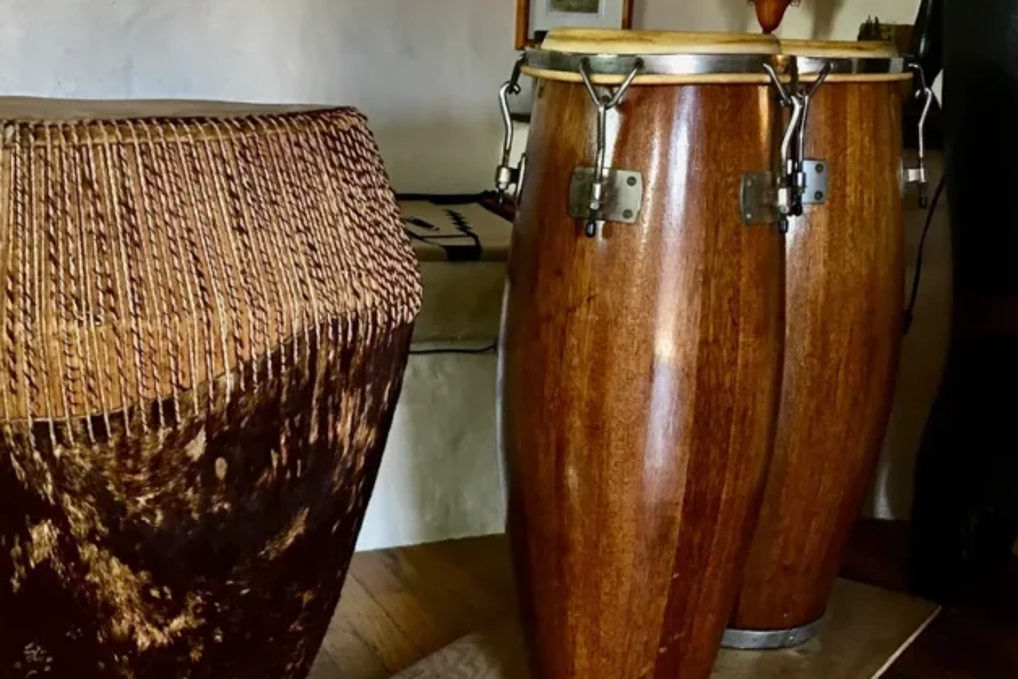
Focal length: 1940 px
Any idea how far the second conga drum @ x=642, y=371 is from the metal tuning lug @ x=598, y=179? (in centimeters) Tell me briefly. Answer: It's about 20 centimeters.
Any idea how far the spot at pixel x=280, y=132 is from the spot at pixel x=645, y=442? (in centimeters) Tell me briefly. Answer: It's about 52 centimeters.
Any idea how far the spot at pixel x=44, y=622 is from the spot at pixel x=268, y=156? (in centimeters) Tell me briefly. Answer: It's about 48 centimeters.
how about the metal tuning lug @ x=598, y=179, is it farther than 500 centimeters from the camera
True or false? Answer: false
Quick one: depth of the second conga drum @ x=642, y=371? (in centimeters) Tell me briefly. Answer: That's 199 centimeters.
Does the spot at pixel x=268, y=156 lie beyond 100 centimeters of the camera? True or false? Answer: true
